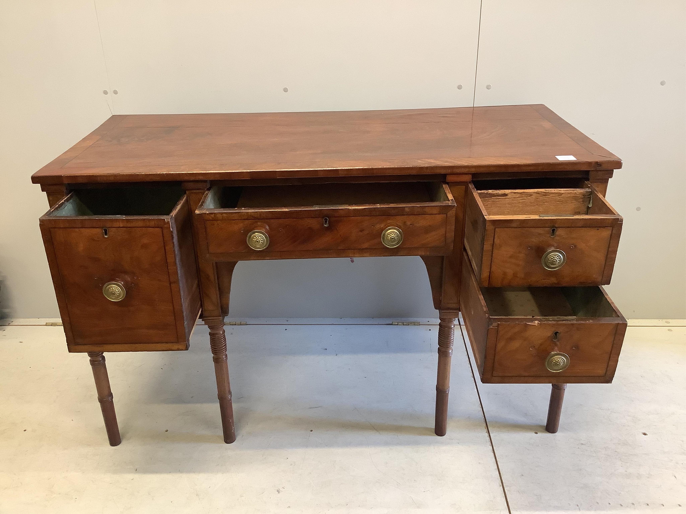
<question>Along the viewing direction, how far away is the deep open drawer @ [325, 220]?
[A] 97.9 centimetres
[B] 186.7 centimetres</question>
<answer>B</answer>
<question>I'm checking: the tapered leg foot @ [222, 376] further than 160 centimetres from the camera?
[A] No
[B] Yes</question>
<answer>B</answer>
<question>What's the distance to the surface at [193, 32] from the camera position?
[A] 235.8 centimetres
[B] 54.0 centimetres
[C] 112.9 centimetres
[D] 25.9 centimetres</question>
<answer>A</answer>
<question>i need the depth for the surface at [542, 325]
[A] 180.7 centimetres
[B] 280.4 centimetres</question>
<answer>A</answer>
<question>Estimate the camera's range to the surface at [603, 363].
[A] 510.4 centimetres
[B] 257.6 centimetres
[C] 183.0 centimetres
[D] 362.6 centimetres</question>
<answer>C</answer>
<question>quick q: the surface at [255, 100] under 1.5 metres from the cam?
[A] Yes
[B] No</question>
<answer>B</answer>
